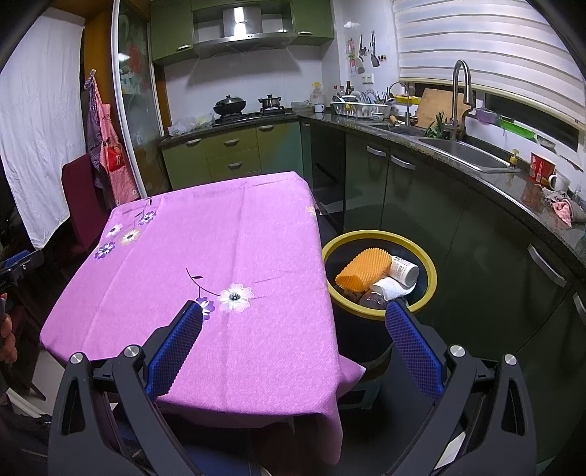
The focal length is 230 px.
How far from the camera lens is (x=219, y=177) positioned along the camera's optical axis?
1962 mm

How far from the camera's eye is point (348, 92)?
5.436 ft

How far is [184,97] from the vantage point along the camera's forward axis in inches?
72.98

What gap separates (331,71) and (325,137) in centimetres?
117.5

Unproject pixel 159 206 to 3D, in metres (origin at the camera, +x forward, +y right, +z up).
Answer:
(0.585, -0.389, 0.105)

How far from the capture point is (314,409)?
0.18m

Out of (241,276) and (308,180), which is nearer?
(241,276)

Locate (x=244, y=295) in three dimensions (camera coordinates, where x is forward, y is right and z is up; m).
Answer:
(0.308, -0.064, -0.076)

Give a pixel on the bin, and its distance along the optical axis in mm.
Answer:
(430, 273), 362 mm

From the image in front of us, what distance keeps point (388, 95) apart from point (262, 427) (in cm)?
180.8

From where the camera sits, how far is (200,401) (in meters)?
0.18

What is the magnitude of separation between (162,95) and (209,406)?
256.9cm

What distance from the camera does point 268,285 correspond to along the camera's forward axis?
0.32 m

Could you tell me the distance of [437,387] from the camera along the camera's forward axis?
52 mm

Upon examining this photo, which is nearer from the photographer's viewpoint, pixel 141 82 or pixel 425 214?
pixel 425 214

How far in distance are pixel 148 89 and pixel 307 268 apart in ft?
7.06

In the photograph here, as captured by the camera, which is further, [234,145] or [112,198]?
[234,145]

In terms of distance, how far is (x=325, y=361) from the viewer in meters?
0.22
